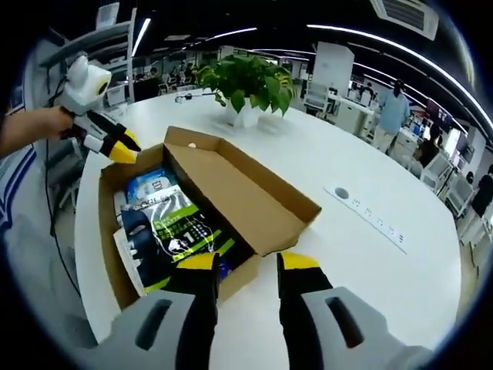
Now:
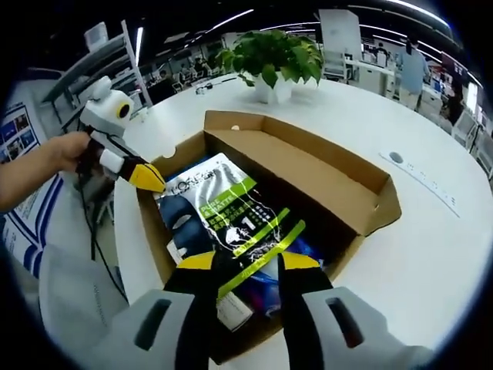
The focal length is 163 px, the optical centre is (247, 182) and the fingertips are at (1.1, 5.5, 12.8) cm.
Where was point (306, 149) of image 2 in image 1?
[250, 176]
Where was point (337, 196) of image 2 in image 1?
[254, 220]
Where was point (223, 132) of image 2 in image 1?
[179, 148]
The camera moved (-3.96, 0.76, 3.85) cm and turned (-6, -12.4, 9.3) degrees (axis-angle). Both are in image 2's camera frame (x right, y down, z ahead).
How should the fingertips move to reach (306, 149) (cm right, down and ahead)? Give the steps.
Same point in image 1: (250, 176)
Lens distortion: too large to triangulate
Estimated depth ≈ 29.5 cm
Right of the camera ≈ 11.3 cm
Down from the camera ≈ -6.2 cm
From the fingertips = (right, down, depth) - fingertips = (11.3, -6.2, 29.5) - (1.1, 5.5, 12.8) = (10.2, -11.7, 16.7) cm
Is that point where the fingertips would close? no
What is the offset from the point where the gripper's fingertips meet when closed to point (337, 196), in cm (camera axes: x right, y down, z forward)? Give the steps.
Same point in image 1: (254, 220)
Lens distortion: too large to triangulate
Estimated depth ≈ 15.8 cm
Right of the camera ≈ 9.9 cm
Down from the camera ≈ 1.6 cm
From the fingertips = (right, down, depth) - fingertips = (9.9, 1.6, 15.8) - (1.1, 5.5, 12.8) = (8.8, -3.9, 3.0) cm
Is that point where the fingertips would close? no
